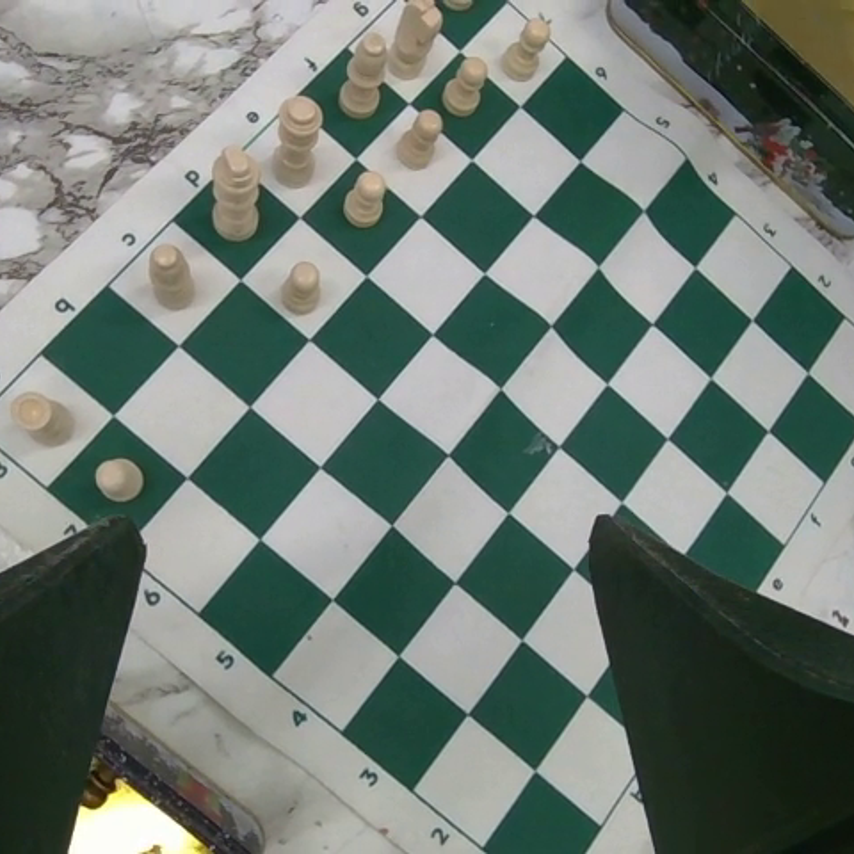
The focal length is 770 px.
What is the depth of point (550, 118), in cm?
35.3
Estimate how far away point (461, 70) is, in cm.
32.2
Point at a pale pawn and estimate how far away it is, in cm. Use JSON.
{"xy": [417, 143], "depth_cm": 32.4}
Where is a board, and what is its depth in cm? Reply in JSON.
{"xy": [589, 346], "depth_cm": 34.1}
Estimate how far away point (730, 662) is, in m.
0.088
